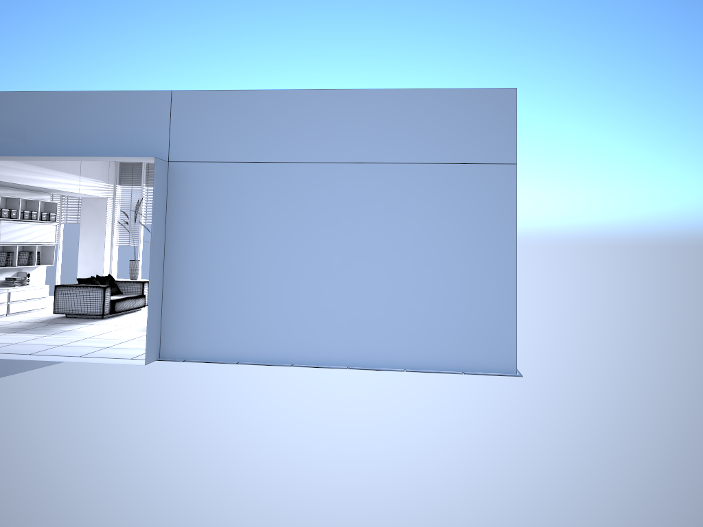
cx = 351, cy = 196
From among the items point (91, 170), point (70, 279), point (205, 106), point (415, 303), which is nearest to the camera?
point (415, 303)

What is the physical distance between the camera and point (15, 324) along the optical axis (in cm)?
914

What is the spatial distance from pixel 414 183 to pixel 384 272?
102 centimetres

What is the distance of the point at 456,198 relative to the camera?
6.55 meters

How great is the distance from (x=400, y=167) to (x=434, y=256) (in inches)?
40.8

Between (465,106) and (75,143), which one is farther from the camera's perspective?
(75,143)

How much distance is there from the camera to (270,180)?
22.3 ft

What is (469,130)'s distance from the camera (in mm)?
6592

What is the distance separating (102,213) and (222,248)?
298 inches

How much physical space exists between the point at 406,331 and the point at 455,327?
0.52 meters

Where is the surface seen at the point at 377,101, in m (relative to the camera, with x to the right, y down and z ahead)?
(0.29, -1.05, 6.73)

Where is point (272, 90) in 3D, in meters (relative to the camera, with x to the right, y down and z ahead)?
(-0.89, -1.20, 6.87)

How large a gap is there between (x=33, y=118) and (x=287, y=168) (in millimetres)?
3131

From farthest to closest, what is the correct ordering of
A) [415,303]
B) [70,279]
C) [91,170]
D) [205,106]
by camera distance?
[70,279] > [91,170] > [205,106] > [415,303]

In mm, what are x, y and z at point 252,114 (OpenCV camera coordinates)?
(-1127, -924, 6874)

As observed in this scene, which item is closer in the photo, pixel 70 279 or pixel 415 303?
pixel 415 303

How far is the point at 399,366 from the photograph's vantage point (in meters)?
6.47

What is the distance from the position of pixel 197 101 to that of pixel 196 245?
164 centimetres

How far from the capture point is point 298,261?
263 inches

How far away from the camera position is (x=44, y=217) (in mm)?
11530

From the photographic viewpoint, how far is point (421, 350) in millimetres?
6457

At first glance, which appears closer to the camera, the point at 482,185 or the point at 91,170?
the point at 482,185

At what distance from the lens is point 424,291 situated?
651cm
